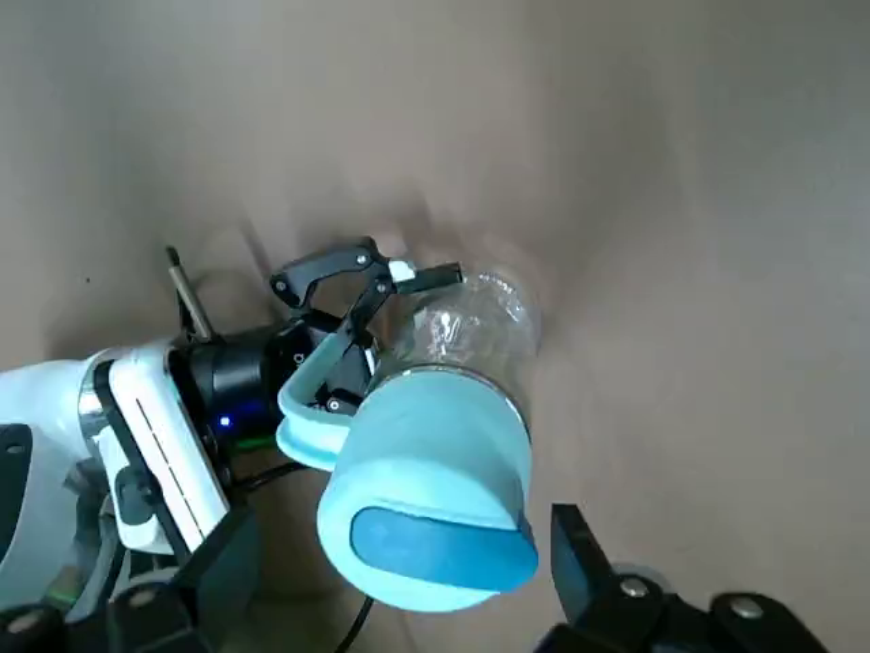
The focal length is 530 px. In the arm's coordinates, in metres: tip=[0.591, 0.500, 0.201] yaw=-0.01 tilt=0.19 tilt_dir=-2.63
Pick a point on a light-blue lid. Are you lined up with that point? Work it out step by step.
Light-blue lid: at (428, 468)
Spot straight below the gripper: (407, 513)
Offset right in the image ≈ 0.009 m
Offset up in the image ≈ 0.020 m
Image right, in the arm's axes = (cos(yaw), sin(yaw)) = (cos(-0.01), sin(-0.01)) = (1.000, -0.010)
Image up, in the arm's axes = (-sin(yaw), cos(yaw)) = (0.010, 1.000)
Move = offset right · image right + offset up · image up = 0.009 · (1.000, -0.010) + 0.020 · (0.010, 1.000) = (0.009, 0.020) m
New position = tip + move = (0.591, 0.500) + (0.009, 0.020) = (0.600, 0.520) m
Distance to move = √(0.009² + 0.020²) = 0.022 m
Lined up (within 0.02 m)? 0.022 ≥ 0.02, so no
